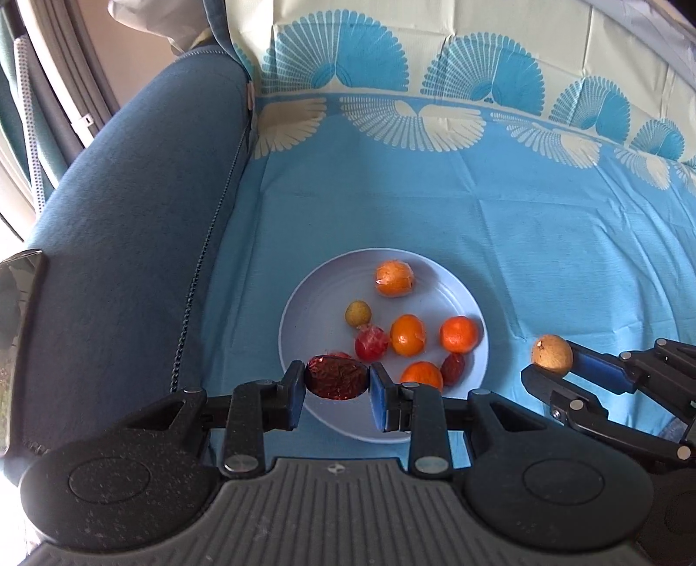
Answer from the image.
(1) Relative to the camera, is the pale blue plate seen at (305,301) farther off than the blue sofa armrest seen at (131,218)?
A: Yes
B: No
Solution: A
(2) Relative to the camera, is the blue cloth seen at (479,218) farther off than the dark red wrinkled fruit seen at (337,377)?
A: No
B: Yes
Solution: B
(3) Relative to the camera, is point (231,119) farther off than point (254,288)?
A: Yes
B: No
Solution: A
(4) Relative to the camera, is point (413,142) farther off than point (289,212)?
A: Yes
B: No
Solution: A
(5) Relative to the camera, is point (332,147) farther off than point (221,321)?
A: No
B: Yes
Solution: B
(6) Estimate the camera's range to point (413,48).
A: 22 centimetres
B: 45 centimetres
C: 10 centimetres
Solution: B
